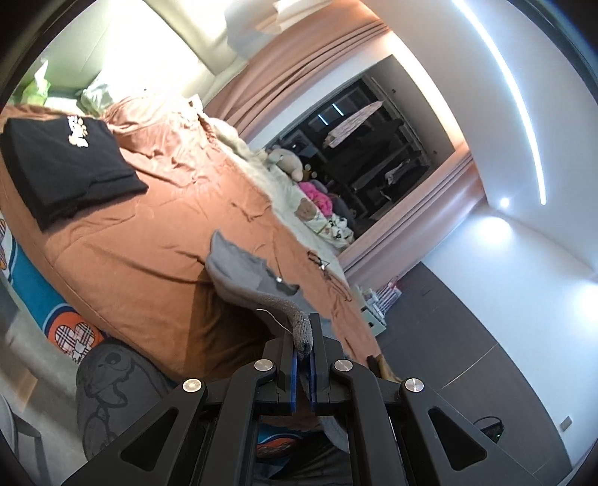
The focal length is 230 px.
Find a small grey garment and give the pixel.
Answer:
(239, 273)

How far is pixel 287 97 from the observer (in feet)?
4.82

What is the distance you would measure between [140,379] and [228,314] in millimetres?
239

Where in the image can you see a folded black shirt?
[67,165]

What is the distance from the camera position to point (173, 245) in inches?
17.65

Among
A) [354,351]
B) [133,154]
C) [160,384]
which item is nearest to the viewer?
[160,384]

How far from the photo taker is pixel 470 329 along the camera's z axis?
4.706 feet

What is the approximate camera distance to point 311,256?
134.0 cm

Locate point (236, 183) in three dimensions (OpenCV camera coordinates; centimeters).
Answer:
(-32.4, -36.8, 107.6)

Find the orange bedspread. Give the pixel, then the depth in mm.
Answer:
(142,239), 371 mm

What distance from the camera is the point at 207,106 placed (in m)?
1.42

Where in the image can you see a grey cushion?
(112, 389)

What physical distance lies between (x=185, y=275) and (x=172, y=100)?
0.71 m

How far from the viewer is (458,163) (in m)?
1.74

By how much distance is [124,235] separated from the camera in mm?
329

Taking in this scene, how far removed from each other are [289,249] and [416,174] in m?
1.95

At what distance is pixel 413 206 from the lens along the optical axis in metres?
1.89

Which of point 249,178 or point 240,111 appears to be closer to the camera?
point 249,178

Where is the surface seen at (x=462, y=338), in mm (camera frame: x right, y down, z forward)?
(1304, 655, 1441)

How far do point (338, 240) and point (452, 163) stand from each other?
4.658ft

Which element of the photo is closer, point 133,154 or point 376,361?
point 133,154
